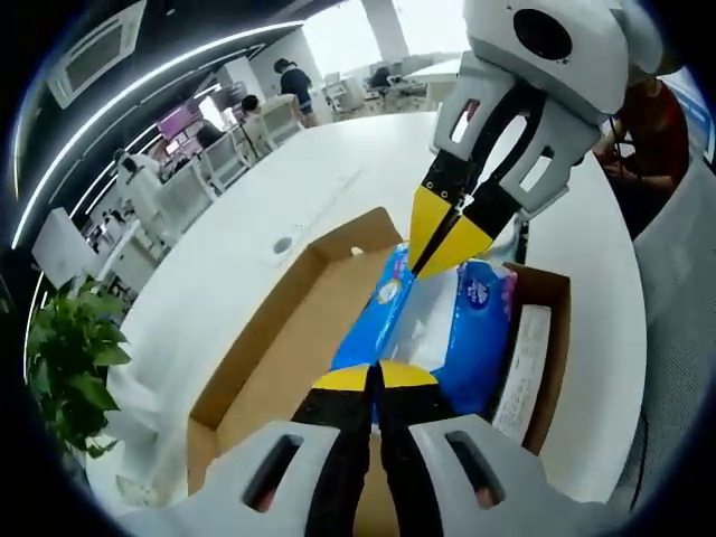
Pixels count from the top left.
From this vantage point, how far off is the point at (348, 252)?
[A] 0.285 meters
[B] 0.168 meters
A
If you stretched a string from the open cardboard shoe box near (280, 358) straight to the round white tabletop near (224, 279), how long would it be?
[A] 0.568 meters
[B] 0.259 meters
B
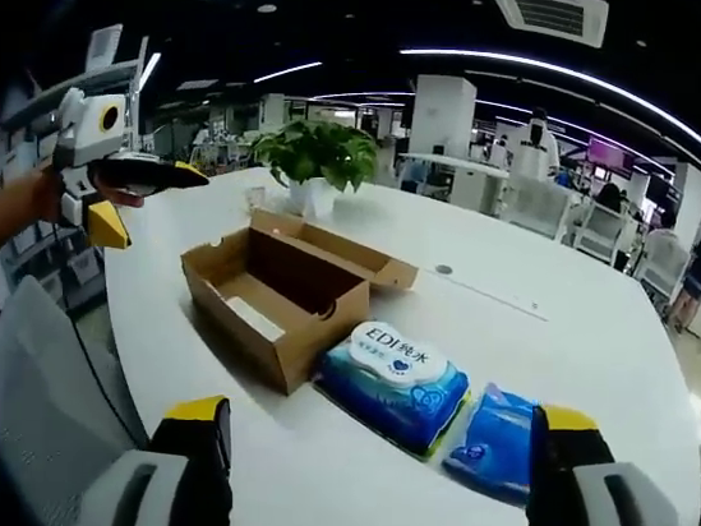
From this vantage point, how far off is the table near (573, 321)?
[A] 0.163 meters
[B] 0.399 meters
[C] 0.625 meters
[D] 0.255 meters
B
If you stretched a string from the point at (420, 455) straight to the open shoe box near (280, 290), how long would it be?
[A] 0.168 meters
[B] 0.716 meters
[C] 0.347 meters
C
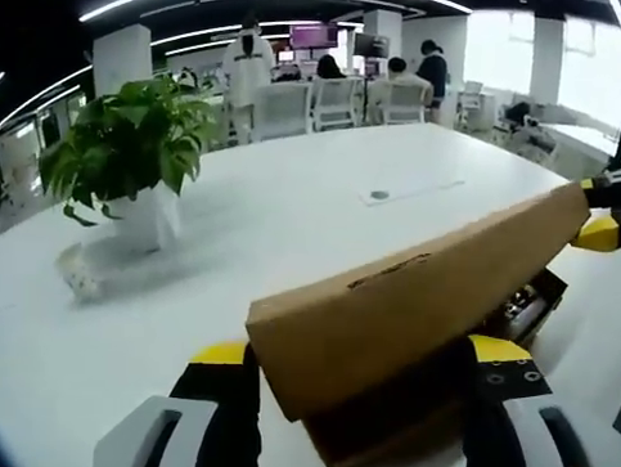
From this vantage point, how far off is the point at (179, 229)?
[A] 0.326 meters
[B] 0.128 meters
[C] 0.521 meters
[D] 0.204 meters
C
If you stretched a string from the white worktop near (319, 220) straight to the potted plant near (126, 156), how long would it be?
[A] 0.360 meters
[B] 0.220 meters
A
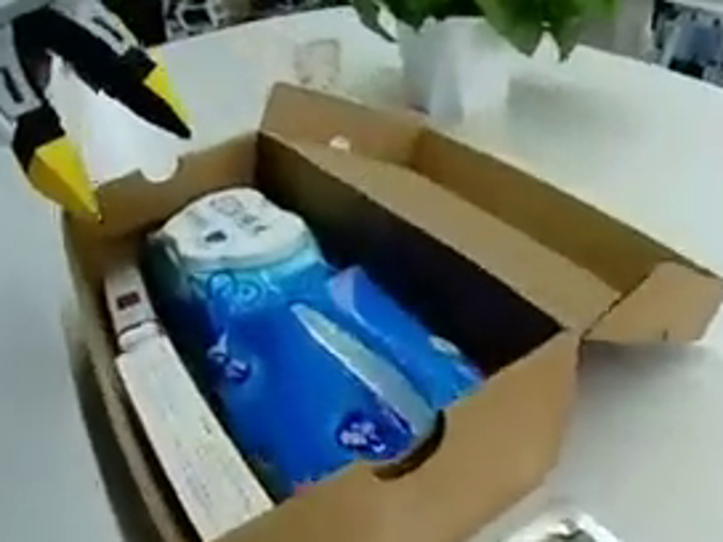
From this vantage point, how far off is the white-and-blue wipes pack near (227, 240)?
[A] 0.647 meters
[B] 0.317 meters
B
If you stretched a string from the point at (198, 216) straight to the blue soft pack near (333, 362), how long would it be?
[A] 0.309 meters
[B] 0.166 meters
B
